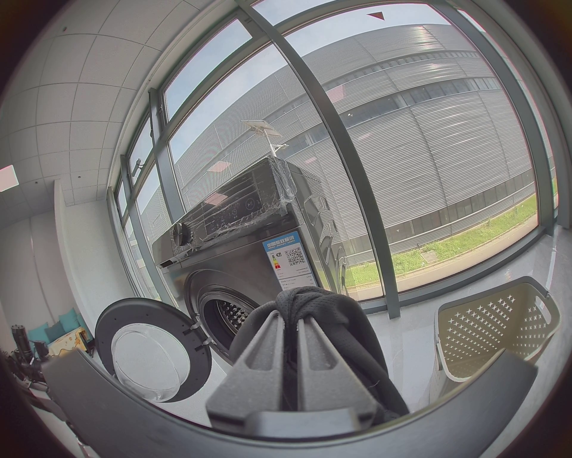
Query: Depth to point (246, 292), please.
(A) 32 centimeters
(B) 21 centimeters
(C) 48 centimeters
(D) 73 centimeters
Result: (A) 32 centimeters
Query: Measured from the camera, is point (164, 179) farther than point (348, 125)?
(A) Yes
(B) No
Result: (A) Yes
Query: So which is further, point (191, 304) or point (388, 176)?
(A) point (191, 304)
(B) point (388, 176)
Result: (B) point (388, 176)
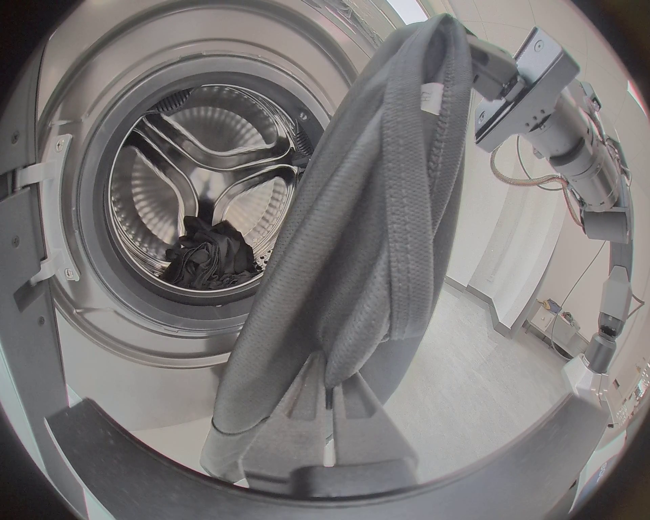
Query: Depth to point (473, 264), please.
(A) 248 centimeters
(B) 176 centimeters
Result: (B) 176 centimeters
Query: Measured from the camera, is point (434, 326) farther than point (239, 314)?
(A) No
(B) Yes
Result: (B) Yes
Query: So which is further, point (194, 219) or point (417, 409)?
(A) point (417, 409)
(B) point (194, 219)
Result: (A) point (417, 409)
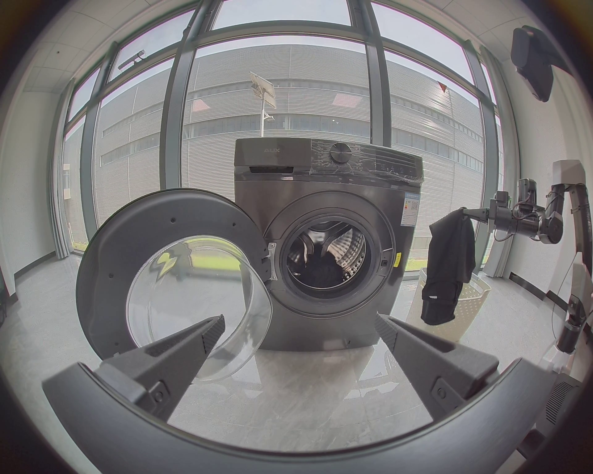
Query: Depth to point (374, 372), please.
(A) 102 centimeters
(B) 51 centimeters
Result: (B) 51 centimeters
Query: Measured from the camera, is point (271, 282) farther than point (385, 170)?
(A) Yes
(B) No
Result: (A) Yes
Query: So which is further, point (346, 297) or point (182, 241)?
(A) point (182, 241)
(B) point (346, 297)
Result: (B) point (346, 297)
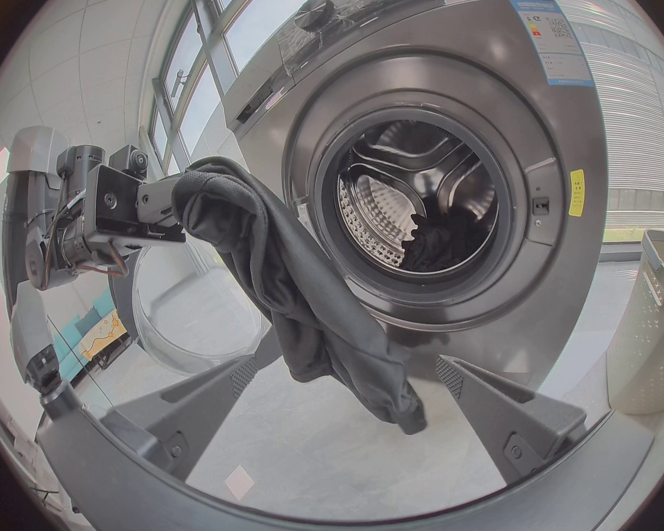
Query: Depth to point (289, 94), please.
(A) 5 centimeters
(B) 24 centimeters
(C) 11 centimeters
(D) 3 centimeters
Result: (B) 24 centimeters
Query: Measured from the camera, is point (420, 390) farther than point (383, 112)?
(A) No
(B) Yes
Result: (B) Yes
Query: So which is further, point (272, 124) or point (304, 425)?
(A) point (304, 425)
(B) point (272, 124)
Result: (A) point (304, 425)
